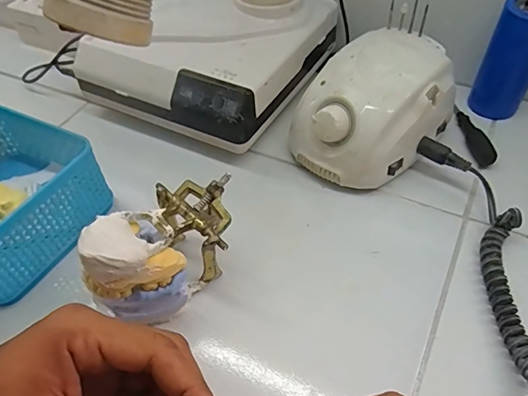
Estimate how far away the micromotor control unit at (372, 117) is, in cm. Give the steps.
Edges: (435, 40), (314, 174)
Physical span ≈ 16.3 cm
Apparent span = √((435 − 314)² + (174 − 40)²) = 181 px
Focal length ≈ 430 px
Depth = focal length × physical span ÷ apparent span = 430 × 16.3 ÷ 181 = 38.7 cm
